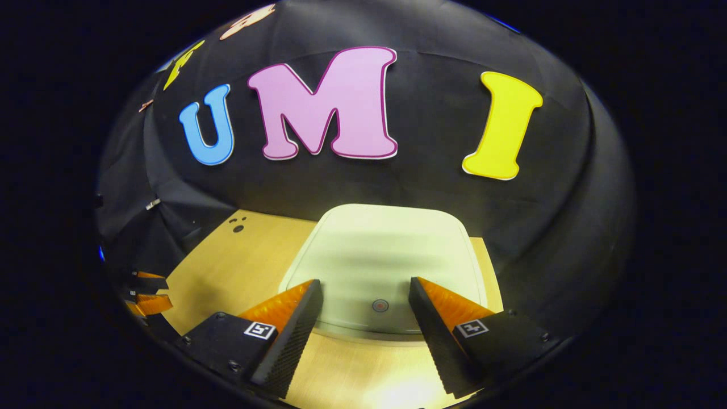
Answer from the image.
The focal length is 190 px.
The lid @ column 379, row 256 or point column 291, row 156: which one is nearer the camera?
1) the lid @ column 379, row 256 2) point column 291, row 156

1

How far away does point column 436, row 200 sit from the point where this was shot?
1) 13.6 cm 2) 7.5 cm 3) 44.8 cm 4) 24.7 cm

3

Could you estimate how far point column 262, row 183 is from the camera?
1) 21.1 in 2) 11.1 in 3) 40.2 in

1

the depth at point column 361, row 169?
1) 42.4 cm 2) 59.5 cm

1

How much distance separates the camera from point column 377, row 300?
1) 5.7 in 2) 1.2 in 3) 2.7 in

1

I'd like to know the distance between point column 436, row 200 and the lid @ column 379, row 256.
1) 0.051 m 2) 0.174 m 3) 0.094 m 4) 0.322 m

4

